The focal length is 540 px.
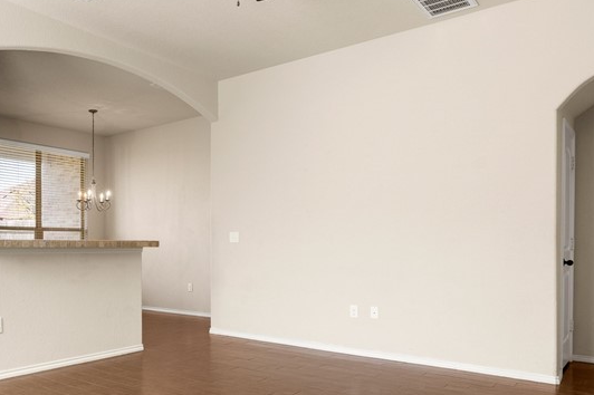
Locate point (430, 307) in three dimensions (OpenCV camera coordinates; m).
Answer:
(1.11, 0.98, 5.05)

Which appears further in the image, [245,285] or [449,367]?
[245,285]

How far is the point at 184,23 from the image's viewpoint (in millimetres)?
4731

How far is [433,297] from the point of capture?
5.04 metres

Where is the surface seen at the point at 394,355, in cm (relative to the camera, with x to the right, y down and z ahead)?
(85, 146, 514)

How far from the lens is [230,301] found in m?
6.15

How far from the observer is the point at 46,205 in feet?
26.2

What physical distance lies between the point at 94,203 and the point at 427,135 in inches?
232

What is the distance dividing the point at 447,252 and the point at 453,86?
1408 mm

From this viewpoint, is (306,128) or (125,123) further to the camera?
(125,123)

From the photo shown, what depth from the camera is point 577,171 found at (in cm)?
584

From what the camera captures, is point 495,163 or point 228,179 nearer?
point 495,163

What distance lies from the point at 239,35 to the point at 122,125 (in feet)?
14.0

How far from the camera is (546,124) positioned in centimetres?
473

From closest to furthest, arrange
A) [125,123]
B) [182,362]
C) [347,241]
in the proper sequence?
1. [182,362]
2. [347,241]
3. [125,123]

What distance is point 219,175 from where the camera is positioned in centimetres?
637

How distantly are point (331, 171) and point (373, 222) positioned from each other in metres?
0.68

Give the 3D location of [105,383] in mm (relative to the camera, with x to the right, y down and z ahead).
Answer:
(-1433, 1401, 3772)

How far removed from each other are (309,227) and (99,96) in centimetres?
337

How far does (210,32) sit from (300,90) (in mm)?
1265

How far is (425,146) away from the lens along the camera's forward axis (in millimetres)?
5198

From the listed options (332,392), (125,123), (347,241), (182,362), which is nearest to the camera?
(332,392)

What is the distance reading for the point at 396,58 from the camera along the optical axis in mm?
5385
